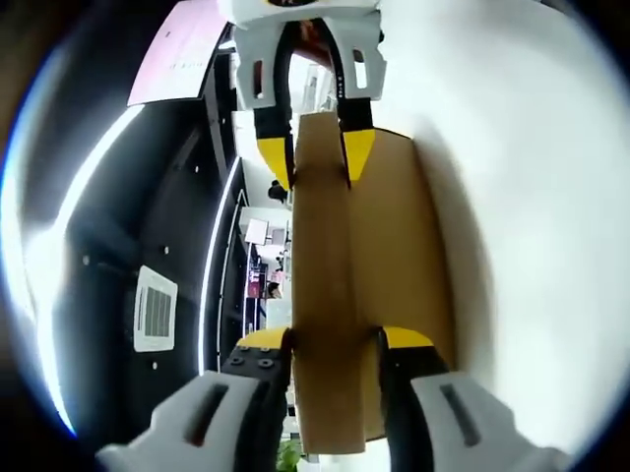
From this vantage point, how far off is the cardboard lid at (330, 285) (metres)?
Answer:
0.131
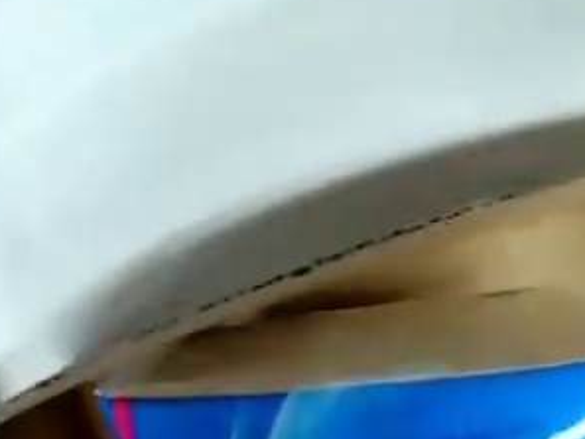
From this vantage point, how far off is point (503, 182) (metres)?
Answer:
0.131
